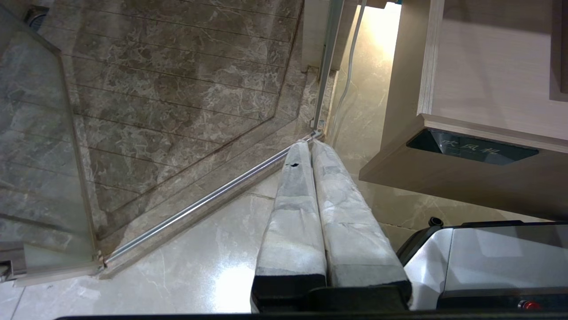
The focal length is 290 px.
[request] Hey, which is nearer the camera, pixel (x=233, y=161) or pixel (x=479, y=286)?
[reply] pixel (x=479, y=286)
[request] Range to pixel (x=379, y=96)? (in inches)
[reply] 22.5
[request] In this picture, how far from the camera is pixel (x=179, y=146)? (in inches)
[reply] 20.9
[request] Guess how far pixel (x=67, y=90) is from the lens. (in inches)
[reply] 20.5
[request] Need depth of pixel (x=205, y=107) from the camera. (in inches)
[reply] 21.8
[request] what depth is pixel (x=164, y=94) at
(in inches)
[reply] 22.0
